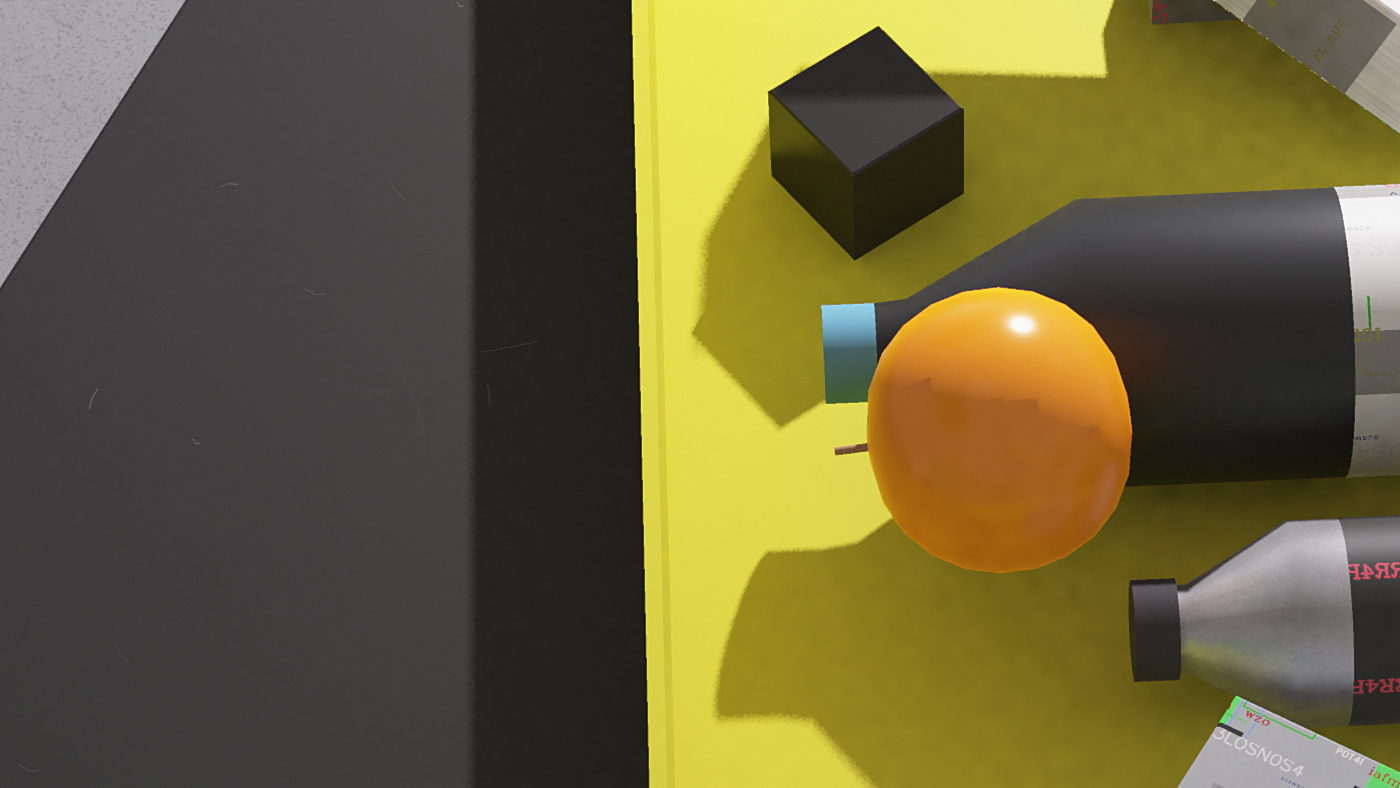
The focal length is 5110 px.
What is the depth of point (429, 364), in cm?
161.5
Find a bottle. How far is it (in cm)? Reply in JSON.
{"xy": [1206, 325], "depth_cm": 150.6}
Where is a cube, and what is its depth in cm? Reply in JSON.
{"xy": [866, 142], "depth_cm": 160.0}
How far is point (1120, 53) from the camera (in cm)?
167.5
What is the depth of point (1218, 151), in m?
1.649
